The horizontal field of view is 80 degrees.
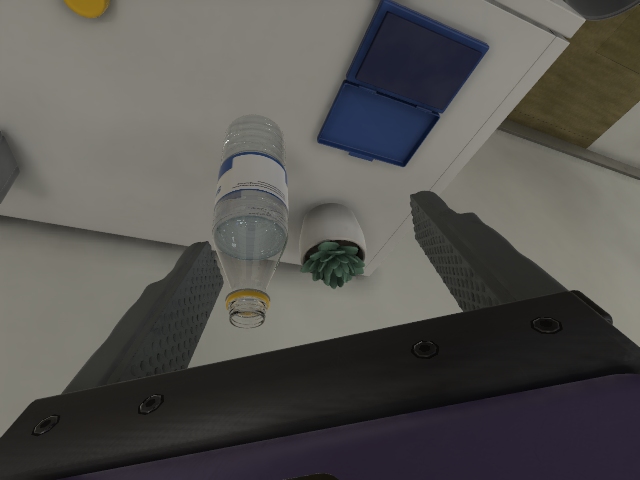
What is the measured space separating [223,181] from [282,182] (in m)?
0.051

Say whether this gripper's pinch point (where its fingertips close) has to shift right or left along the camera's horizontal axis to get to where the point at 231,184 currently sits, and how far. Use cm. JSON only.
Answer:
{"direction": "left", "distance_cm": 7.1}

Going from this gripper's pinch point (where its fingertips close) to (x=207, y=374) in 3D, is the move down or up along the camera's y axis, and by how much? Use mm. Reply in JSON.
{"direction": "down", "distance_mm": 26}

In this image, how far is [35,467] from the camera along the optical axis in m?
0.063

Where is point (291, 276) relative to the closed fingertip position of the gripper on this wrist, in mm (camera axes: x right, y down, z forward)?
(-41, 56, 407)

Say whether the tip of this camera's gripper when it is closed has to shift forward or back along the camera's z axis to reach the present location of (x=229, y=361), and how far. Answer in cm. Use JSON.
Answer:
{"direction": "back", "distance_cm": 10.9}

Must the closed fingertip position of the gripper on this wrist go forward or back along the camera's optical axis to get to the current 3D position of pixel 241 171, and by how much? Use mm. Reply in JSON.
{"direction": "forward", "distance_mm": 142}

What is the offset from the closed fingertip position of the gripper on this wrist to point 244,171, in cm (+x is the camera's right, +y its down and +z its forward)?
(-6.1, -5.8, 14.2)

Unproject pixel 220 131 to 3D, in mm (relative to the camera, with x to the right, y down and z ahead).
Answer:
(-103, -112, 398)

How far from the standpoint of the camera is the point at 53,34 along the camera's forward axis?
0.315 meters

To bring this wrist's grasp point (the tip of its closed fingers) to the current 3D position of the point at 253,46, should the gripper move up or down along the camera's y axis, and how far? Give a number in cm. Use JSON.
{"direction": "up", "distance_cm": 16.8}

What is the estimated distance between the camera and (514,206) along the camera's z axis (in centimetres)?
101.3

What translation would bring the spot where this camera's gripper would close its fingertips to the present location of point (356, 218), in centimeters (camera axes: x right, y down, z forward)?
(5.3, -2.9, 33.5)

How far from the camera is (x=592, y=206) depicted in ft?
3.980

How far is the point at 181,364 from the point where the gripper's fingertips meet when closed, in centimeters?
8.1

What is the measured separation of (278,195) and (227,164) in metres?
0.058

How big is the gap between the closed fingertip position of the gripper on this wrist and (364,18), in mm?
236

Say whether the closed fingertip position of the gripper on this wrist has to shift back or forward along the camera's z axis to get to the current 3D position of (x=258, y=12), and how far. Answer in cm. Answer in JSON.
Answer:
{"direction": "forward", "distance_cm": 12.8}

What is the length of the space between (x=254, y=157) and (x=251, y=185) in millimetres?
36

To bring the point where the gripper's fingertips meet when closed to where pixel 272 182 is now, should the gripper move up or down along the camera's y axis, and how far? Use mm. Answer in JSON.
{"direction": "up", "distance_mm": 49}
